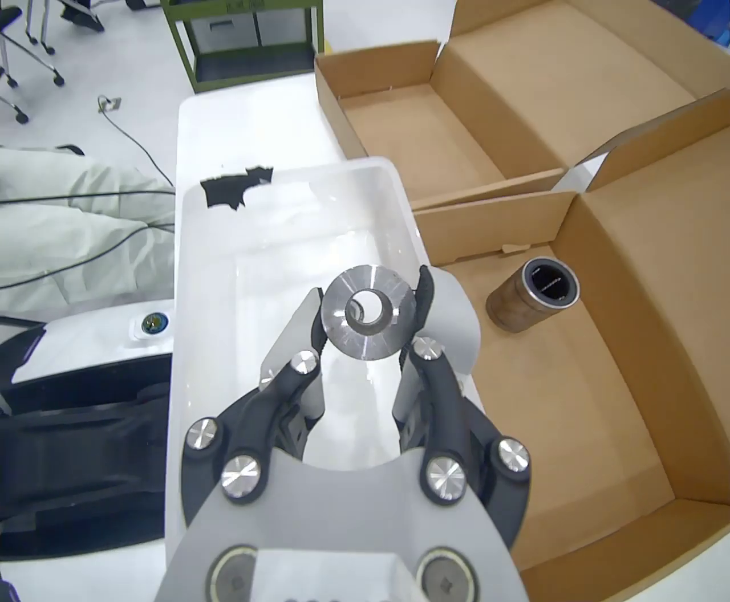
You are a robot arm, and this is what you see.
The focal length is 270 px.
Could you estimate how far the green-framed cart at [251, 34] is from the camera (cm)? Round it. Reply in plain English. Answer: That's 130 cm.
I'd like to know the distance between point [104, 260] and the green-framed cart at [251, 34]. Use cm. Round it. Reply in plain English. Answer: ~147 cm
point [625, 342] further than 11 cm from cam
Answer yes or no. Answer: Yes
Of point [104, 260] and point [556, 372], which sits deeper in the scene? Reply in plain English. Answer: Point [104, 260].
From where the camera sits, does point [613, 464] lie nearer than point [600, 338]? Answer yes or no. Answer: Yes
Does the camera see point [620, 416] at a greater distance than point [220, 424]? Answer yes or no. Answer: Yes
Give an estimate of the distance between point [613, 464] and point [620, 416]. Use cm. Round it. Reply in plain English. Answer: Roughly 4 cm.
